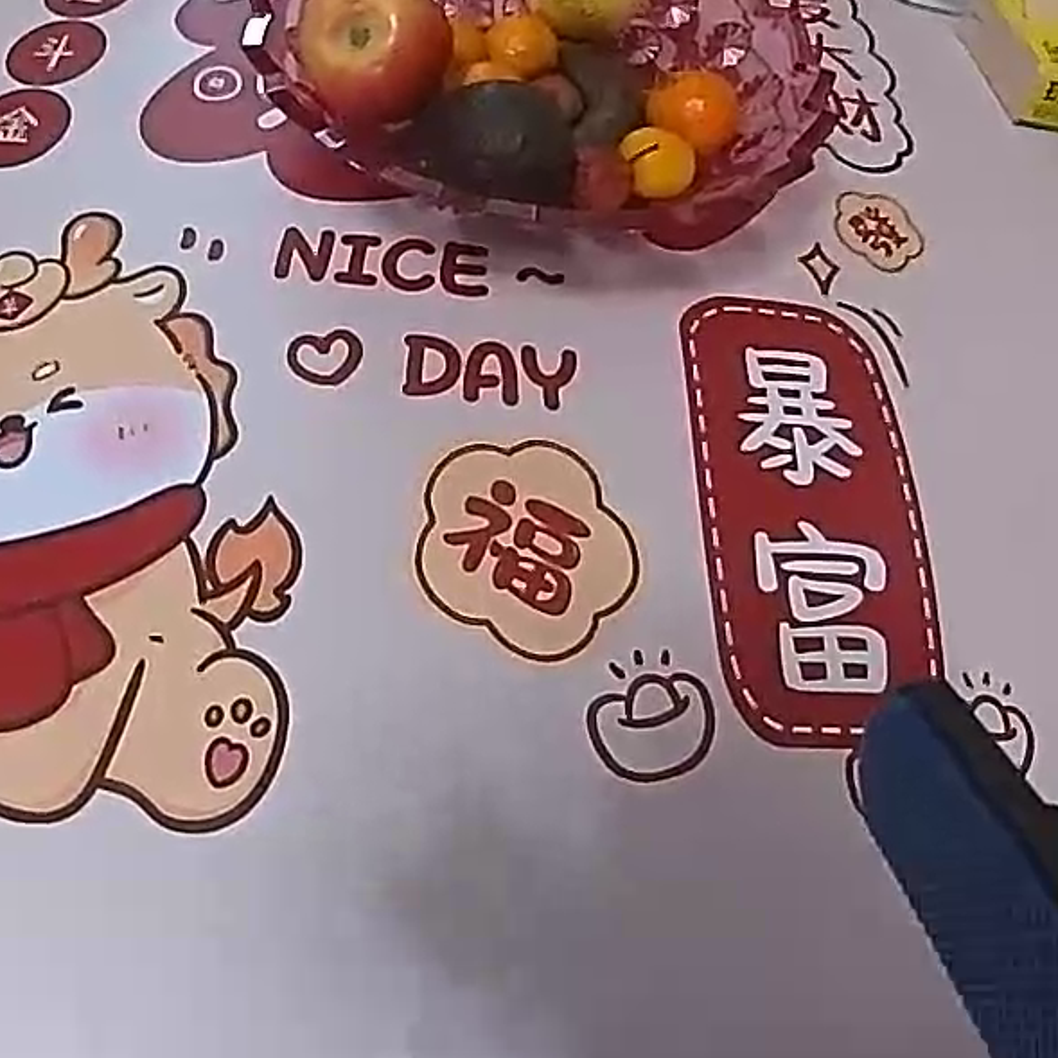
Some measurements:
For the dark avocado at column 496, row 141, the width is 6.7 cm.
In this image, the depth of the dark avocado at column 496, row 141 is roughly 43.1 cm.
The apple at column 376, row 35 has a depth from the camera of 45.4 cm.
